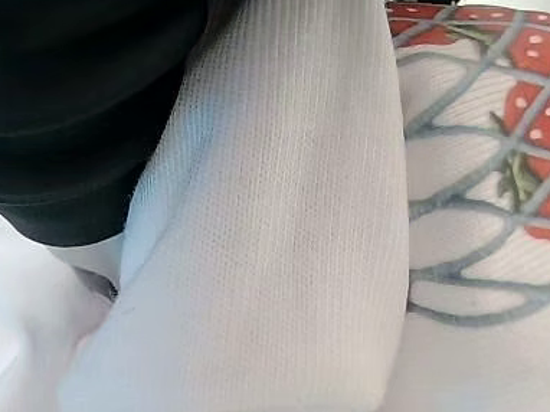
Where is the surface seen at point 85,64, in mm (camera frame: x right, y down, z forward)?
(-26, -19, 62)

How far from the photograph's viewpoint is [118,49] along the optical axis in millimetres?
63

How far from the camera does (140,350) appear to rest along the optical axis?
70 millimetres

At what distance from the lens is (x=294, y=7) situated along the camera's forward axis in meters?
0.071

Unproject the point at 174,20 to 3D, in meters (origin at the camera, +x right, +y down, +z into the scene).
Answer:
(-0.014, -0.027, 0.066)

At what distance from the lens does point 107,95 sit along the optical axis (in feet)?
0.211

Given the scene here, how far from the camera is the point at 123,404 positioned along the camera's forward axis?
0.072 meters

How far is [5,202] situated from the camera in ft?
0.220

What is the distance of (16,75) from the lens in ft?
0.195

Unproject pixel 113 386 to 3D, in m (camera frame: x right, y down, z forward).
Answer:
(-0.027, 0.030, 0.072)

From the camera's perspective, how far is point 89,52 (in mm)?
62

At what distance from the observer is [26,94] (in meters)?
0.060
